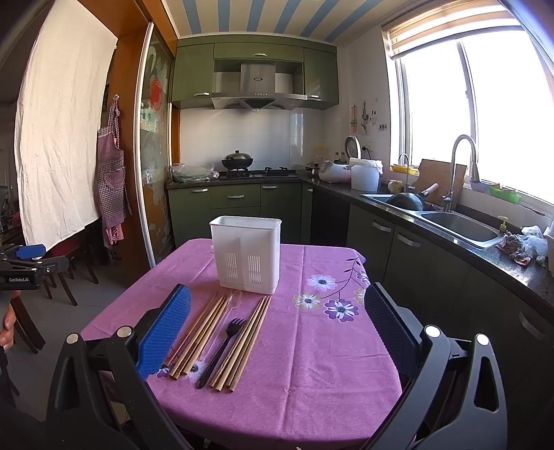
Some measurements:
What's the range from the camera to the surface at (396, 117)? No need to be exact. Use a full sentence. The camera sees the surface at (396, 117) at a depth of 1.4 m.
Is the surface at (331, 96) nearer the camera than the surface at (305, 263), or is it the reverse? Use a full sentence. Of the surface at (331, 96) and the surface at (305, 263), nearest the camera position is the surface at (305, 263).
need distance the surface at (284, 158) to the surface at (254, 161)
No need to be exact. Use a full sentence. Going straight from the surface at (284, 158) to the surface at (254, 161) covers 0.4 m.
